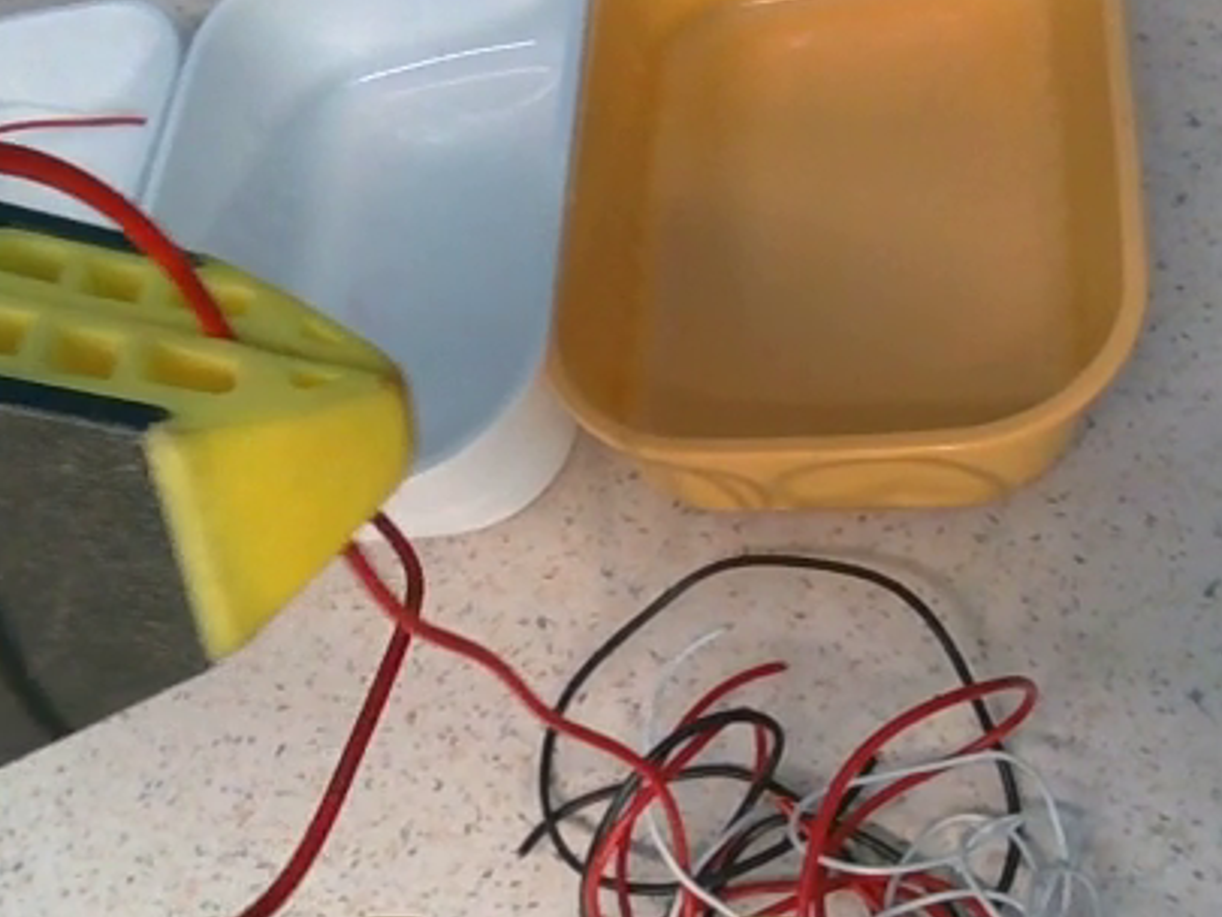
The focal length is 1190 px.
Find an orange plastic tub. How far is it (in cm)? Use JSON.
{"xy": [855, 276], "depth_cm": 39.6}
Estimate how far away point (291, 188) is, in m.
0.48
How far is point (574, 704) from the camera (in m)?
0.37
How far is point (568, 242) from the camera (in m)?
0.35
